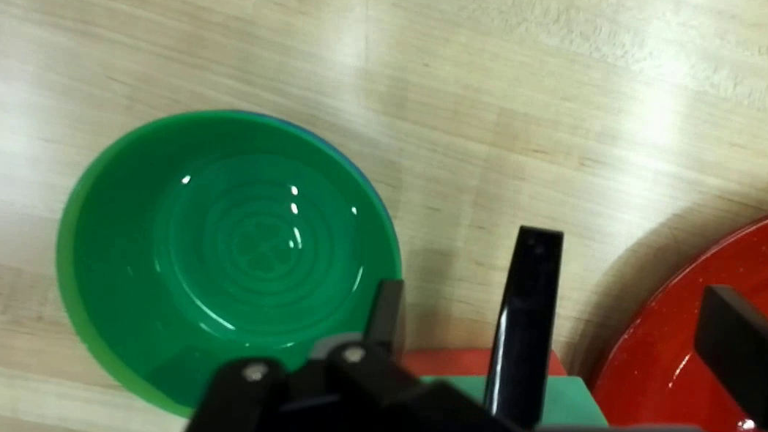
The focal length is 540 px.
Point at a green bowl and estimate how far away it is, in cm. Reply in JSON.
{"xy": [227, 236], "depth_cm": 23.2}
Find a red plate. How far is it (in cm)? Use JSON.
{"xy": [668, 324], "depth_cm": 25.0}
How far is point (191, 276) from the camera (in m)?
0.235
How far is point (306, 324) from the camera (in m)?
0.236
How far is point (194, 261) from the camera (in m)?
0.233
